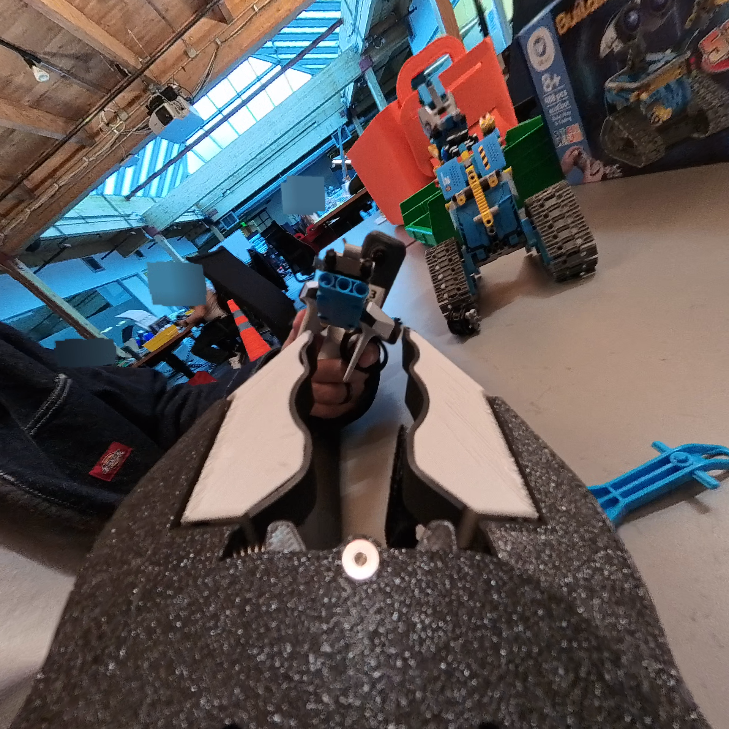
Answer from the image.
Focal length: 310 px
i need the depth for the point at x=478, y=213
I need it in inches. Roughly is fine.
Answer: 13
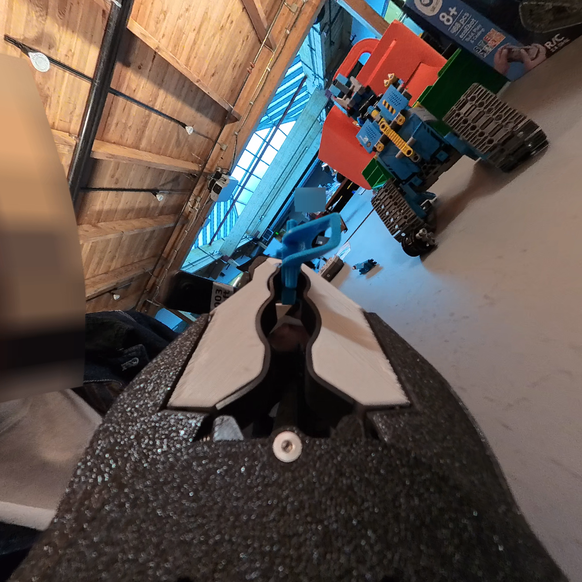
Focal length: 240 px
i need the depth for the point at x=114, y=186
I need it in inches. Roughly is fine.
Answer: 141
